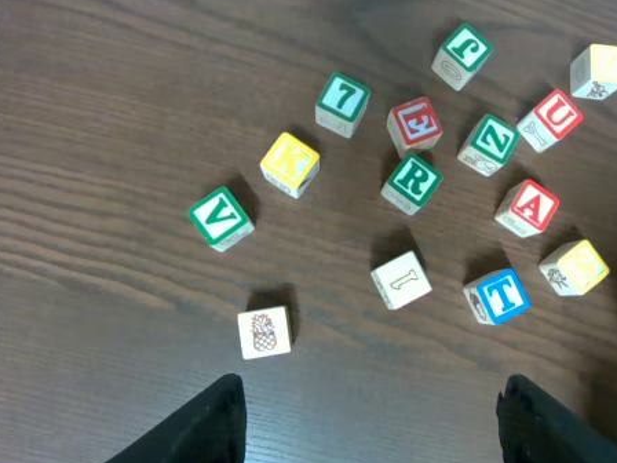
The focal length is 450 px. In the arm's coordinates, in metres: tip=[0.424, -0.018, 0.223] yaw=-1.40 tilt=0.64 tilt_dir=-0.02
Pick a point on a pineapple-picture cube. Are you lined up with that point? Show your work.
Pineapple-picture cube: at (263, 324)
Where the gripper would land, going straight down: (323, 343)
Gap right in the picture ≈ -0.040 m
Gap up in the picture ≈ 0.013 m
Picture right, in the arm's axes = (cos(yaw), sin(yaw)) = (cos(-1.40), sin(-1.40)) = (0.170, -0.985)
Picture up, in the arm's axes = (-sin(yaw), cos(yaw)) = (0.985, 0.170)
Move = gap right · picture right + gap up · picture up = -0.040 · (0.170, -0.985) + 0.013 · (0.985, 0.170) = (0.006, 0.042) m
Target = tip + move = (0.424, -0.018) + (0.006, 0.042) = (0.430, 0.024) m
Distance to move = √(0.006² + 0.042²) = 0.042 m
Lined up (within 0.02 m)? 0.042 ≥ 0.02, so no
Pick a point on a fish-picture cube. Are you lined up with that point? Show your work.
Fish-picture cube: at (218, 215)
Where the gripper would land, going straight down: (323, 343)
Gap right in the picture ≈ -0.072 m
Gap up in the picture ≈ 0.083 m
Picture right, in the arm's axes = (cos(yaw), sin(yaw)) = (cos(-1.40), sin(-1.40)) = (0.170, -0.985)
Picture up, in the arm's axes = (-sin(yaw), cos(yaw)) = (0.985, 0.170)
Move = gap right · picture right + gap up · picture up = -0.072 · (0.170, -0.985) + 0.083 · (0.985, 0.170) = (0.070, 0.085) m
Target = tip + move = (0.424, -0.018) + (0.070, 0.085) = (0.494, 0.067) m
Distance to move = √(0.070² + 0.085²) = 0.110 m
Lined up (within 0.02 m)? 0.110 ≥ 0.02, so no
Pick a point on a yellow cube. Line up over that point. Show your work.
Yellow cube: at (291, 161)
Where the gripper would land, going straight down: (323, 343)
Gap right in the picture ≈ -0.027 m
Gap up in the picture ≈ 0.122 m
Picture right, in the arm's axes = (cos(yaw), sin(yaw)) = (cos(-1.40), sin(-1.40)) = (0.170, -0.985)
Picture up, in the arm's axes = (-sin(yaw), cos(yaw)) = (0.985, 0.170)
Move = gap right · picture right + gap up · picture up = -0.027 · (0.170, -0.985) + 0.122 · (0.985, 0.170) = (0.116, 0.047) m
Target = tip + move = (0.424, -0.018) + (0.116, 0.047) = (0.540, 0.029) m
Distance to move = √(0.116² + 0.047²) = 0.125 m
Lined up before the move (within 0.02 m)? 0.125 ≥ 0.02, so no
